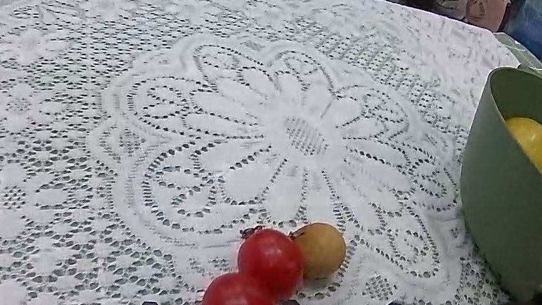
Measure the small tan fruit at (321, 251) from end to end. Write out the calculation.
True size ≈ 2.5 cm
Endpoints: (312, 223), (330, 275)
Size in pixels = √((330 - 312)² + (275 - 223)²) = 55 px
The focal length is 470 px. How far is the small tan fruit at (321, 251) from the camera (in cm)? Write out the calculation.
Depth = focal length × true size / size in pixels = 470 × 2.5 / 55 = 21.4 cm
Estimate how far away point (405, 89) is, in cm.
37.9
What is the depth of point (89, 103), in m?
0.272
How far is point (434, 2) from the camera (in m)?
1.878
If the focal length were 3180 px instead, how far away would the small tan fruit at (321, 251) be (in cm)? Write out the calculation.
Depth = focal length × true size / size in pixels = 3180 × 2.5 / 55 = 144.5 cm
